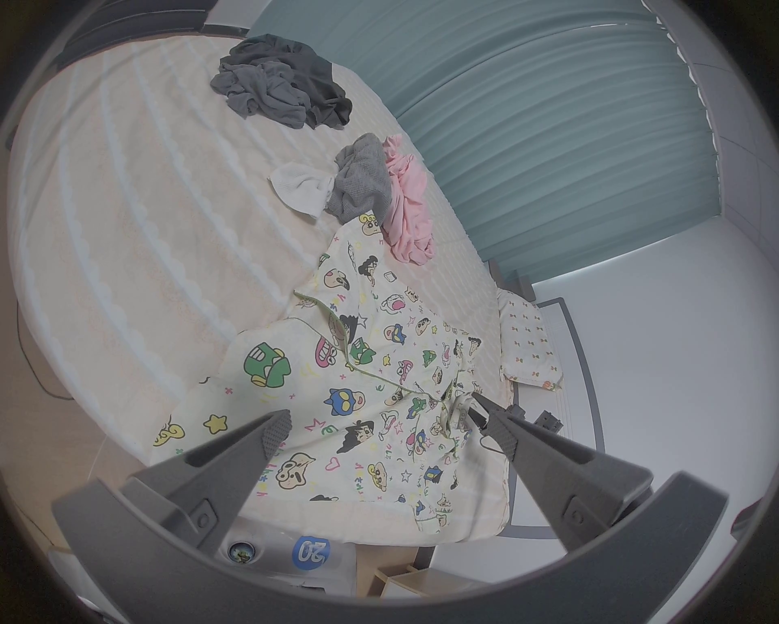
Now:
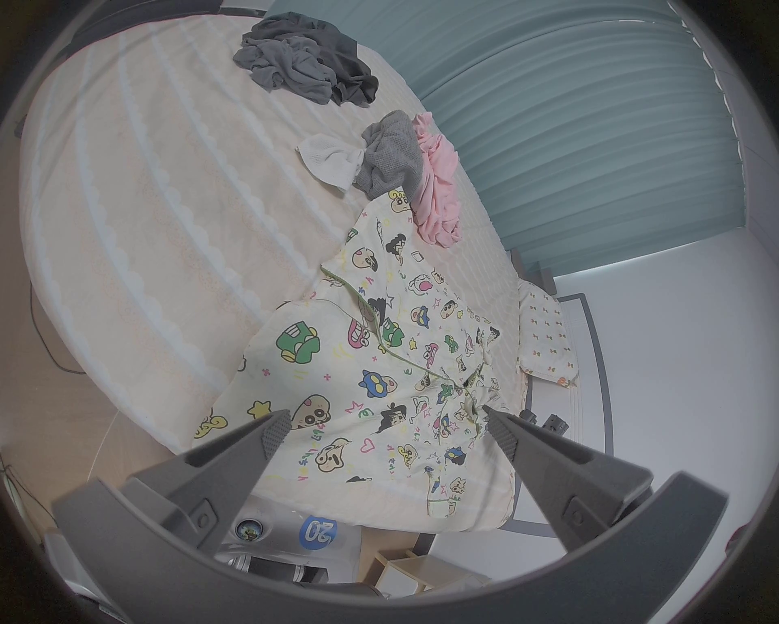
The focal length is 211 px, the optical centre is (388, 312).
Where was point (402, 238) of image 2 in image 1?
[374, 259]
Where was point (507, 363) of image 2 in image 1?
[490, 372]
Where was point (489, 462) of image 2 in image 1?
[478, 471]
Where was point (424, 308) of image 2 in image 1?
[398, 326]
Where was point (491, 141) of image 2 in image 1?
[465, 157]
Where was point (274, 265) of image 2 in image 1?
[249, 295]
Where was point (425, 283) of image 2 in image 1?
[398, 302]
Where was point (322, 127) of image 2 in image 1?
[295, 154]
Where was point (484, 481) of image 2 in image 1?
[475, 490]
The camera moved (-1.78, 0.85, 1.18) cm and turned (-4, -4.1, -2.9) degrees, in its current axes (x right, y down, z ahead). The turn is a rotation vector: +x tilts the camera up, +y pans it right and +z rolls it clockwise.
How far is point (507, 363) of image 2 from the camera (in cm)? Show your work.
In image 1: (490, 372)
Lens distortion: too large to triangulate
Depth by eye: about 77.3 cm
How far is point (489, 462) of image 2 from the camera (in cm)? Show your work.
In image 1: (478, 471)
Lens distortion: too large to triangulate
Depth by eye: about 52.6 cm
